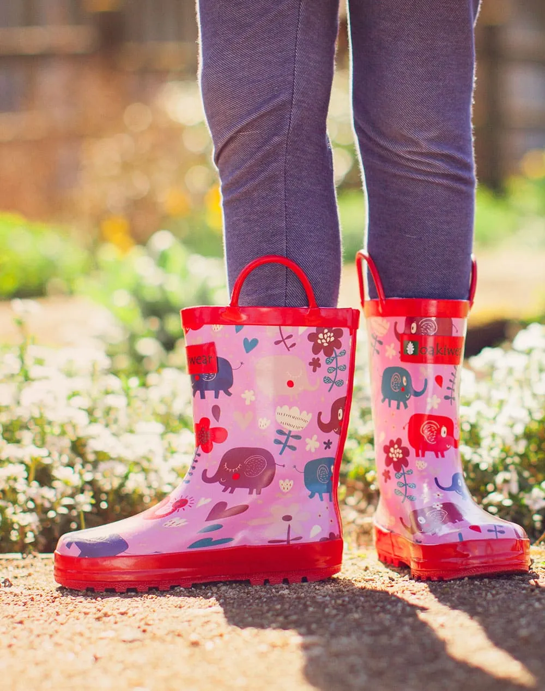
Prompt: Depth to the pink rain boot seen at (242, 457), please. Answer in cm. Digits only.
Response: 84.7

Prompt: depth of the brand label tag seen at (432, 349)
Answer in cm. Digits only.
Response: 87.1

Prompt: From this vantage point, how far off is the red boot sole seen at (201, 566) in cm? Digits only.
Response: 82.8

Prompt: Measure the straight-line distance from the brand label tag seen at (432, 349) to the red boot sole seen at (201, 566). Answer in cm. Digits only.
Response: 21.4

